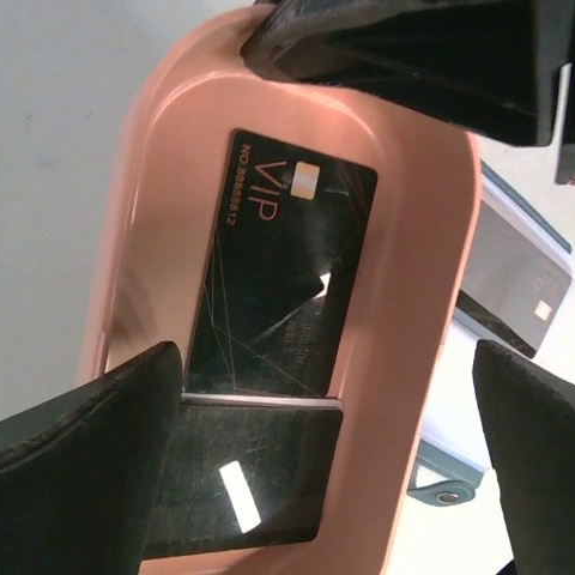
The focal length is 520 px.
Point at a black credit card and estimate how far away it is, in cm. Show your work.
Position in the image: (296, 198)
Edges: (257, 392), (306, 148)
Size in the image = sqrt((306 - 257)^2 + (392 - 148)^2) = 249 px
Actual size: about 8.0 cm
Distance = focal length * actual size / size in the image = 520 * 8.0 / 249 = 16.7 cm
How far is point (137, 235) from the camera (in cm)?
14.5
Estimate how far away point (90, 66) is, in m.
0.191
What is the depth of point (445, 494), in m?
0.270
